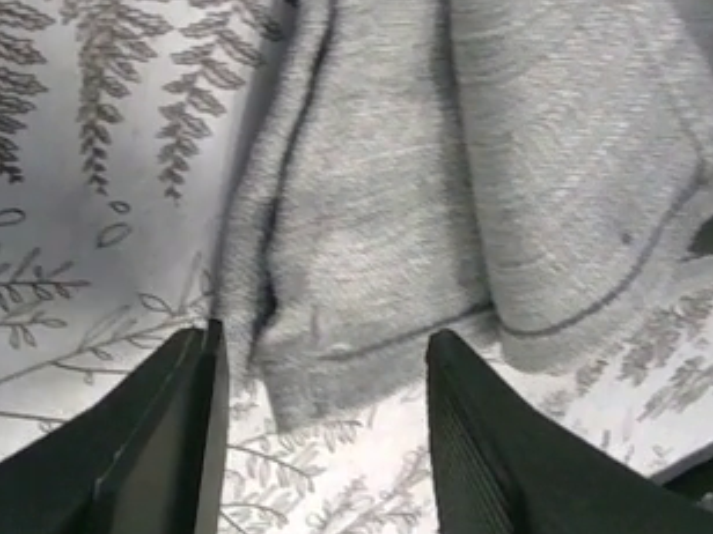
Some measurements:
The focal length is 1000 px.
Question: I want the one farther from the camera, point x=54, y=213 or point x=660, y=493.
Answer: point x=54, y=213

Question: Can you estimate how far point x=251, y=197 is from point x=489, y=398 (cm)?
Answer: roughly 5.7 centimeters

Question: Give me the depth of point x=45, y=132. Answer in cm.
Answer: roughly 12.2 centimeters

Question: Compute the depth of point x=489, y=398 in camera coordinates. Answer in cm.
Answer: roughly 11.2 centimeters

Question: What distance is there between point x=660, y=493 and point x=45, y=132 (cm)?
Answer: roughly 8.3 centimeters

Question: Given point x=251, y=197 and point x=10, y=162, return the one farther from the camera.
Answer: point x=251, y=197

